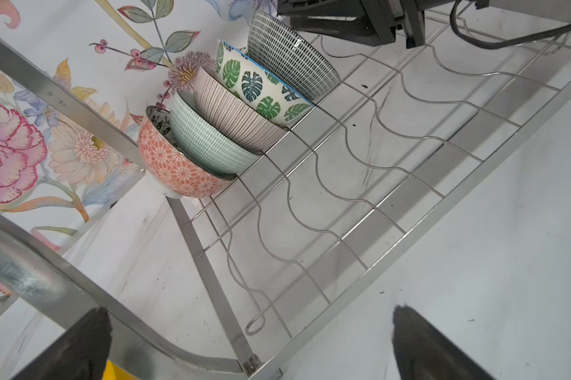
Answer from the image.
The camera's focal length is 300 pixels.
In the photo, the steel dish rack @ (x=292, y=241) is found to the right of the gripper.
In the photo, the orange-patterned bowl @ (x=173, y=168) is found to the left of the gripper.
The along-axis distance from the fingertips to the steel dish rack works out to 176 millimetres.
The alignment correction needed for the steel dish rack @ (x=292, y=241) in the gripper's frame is 45 millimetres to the right and 120 millimetres down.
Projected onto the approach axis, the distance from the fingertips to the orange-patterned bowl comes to 179 millimetres.
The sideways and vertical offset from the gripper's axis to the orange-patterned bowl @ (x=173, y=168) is 70 millimetres to the left and 42 millimetres down.
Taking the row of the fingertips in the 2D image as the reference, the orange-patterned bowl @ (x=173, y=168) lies above it.
